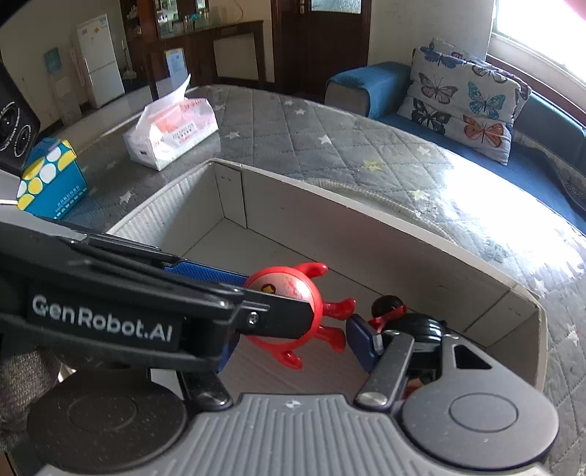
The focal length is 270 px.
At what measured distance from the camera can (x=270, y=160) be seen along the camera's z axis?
0.327 metres

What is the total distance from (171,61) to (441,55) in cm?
367.2

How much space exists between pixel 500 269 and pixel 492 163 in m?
1.091

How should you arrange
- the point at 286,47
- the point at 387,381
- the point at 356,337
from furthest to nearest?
the point at 286,47, the point at 356,337, the point at 387,381

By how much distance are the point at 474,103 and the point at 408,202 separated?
1188 millimetres

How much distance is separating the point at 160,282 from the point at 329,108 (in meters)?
0.473

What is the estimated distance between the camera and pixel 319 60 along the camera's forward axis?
1.775 meters

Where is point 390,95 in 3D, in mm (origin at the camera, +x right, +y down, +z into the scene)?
(462, -751, 1070)

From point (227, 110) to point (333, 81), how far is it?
0.742m

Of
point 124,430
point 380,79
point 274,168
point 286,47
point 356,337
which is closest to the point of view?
point 124,430

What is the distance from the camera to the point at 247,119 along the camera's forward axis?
41.2 cm

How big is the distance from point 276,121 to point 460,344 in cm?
41.5

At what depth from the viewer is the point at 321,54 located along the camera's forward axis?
172.3 cm

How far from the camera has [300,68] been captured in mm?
1924

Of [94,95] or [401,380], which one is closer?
[401,380]

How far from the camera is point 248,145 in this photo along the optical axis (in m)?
0.354

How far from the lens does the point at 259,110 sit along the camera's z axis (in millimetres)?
434

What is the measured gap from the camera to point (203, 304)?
0.058m

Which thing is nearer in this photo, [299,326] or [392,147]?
[299,326]

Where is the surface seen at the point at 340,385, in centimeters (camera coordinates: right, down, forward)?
(3.1, 8.7, 16.3)

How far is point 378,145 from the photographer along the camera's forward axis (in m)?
0.351

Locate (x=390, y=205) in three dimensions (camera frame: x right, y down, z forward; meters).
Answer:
(0.103, -0.051, 0.272)

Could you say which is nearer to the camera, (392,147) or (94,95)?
(392,147)
